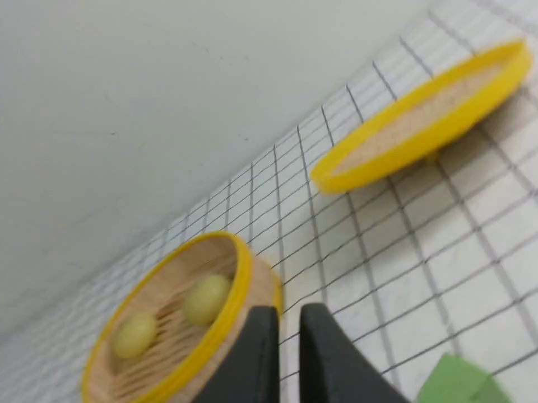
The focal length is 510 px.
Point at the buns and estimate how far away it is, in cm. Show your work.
Location: (135, 333)
Edge pixels: (115, 355), (154, 316)
Span in the image = sqrt((154 - 115)^2 + (355 - 316)^2) = 55 px
True span: about 5.7 cm
Distance = focal length * true span / span in the image = 510 * 5.7 / 55 = 52.9 cm
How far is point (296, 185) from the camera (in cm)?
65.6
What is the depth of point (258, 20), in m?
0.713
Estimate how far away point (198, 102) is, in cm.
77.8
